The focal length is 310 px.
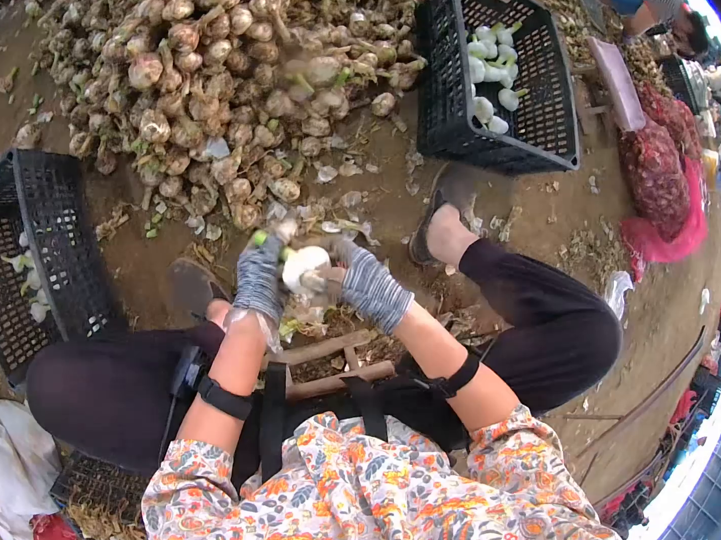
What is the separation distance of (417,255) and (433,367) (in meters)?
0.366

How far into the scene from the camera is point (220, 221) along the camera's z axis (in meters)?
0.583

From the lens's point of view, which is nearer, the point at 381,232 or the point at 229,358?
the point at 229,358

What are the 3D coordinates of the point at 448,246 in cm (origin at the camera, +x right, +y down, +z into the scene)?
(17.2, -4.6, 59.0)

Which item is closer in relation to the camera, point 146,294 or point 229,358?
point 229,358

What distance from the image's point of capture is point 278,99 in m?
0.488

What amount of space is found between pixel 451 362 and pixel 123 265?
66.9 cm

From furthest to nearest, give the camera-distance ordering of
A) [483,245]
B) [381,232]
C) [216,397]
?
[381,232]
[483,245]
[216,397]

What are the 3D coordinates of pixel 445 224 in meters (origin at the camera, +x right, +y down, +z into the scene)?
(0.171, -0.091, 0.603)

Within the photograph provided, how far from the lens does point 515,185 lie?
73.5 centimetres

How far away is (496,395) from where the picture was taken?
332 millimetres

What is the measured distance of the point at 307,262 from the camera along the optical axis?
0.346 m

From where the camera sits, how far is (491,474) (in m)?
0.262

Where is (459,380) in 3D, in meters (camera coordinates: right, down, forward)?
(0.118, 0.127, 0.333)

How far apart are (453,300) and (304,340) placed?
0.372 metres

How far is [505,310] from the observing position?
467 millimetres

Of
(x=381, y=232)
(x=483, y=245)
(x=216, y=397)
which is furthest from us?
(x=381, y=232)

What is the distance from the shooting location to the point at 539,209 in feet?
2.504

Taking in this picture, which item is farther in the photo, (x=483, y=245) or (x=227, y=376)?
(x=483, y=245)

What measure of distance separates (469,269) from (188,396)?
496mm

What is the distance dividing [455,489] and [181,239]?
0.635 meters

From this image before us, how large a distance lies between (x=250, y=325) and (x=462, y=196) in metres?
0.574

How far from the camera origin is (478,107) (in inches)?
23.43
